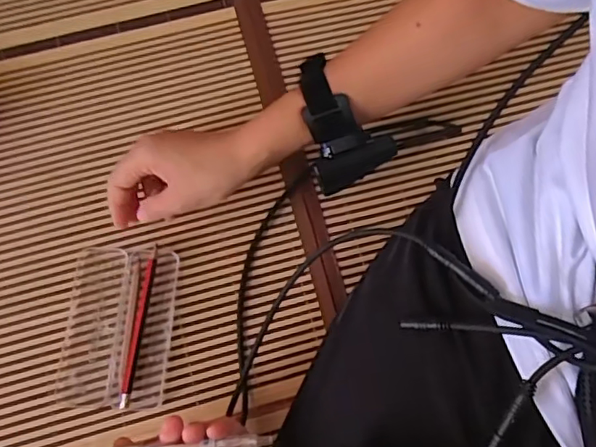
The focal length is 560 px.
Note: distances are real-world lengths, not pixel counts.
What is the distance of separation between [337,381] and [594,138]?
225 millimetres

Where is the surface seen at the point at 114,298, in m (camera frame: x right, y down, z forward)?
(-0.159, 0.066, 0.494)

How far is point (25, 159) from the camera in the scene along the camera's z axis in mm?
546

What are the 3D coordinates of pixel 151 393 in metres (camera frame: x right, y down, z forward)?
(-0.121, 0.142, 0.469)

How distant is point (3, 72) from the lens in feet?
1.872

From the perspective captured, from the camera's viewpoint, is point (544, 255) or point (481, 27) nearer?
point (544, 255)

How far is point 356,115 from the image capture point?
1.439ft

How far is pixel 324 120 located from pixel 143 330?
23.6 cm

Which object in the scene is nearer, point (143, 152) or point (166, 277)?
point (143, 152)

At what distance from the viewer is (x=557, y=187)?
13.61 inches

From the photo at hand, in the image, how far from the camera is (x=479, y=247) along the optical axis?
1.233ft

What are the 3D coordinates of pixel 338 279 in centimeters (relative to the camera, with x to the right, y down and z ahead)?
(3.7, 5.0, 50.0)

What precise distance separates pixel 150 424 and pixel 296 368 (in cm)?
12.7

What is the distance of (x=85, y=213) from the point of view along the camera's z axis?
20.63 inches

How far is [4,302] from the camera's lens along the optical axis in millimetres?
500

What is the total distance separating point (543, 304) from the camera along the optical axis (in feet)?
1.120

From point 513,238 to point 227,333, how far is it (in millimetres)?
253

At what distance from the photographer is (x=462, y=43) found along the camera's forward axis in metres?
0.405

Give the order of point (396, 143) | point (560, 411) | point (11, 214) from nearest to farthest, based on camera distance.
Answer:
point (560, 411)
point (396, 143)
point (11, 214)

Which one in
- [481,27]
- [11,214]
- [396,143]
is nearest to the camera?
[481,27]

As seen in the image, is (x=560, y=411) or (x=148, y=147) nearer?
(x=560, y=411)

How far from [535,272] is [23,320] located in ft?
1.366

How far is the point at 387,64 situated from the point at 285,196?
0.161 metres
